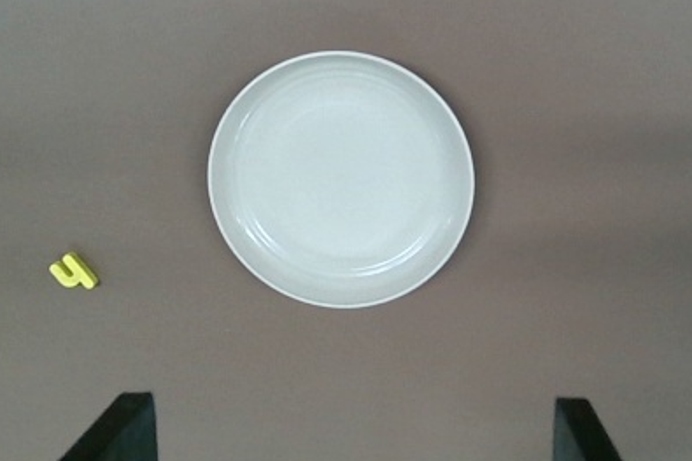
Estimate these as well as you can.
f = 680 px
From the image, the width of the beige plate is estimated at 20.2 cm.
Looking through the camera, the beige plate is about 52.8 cm away.
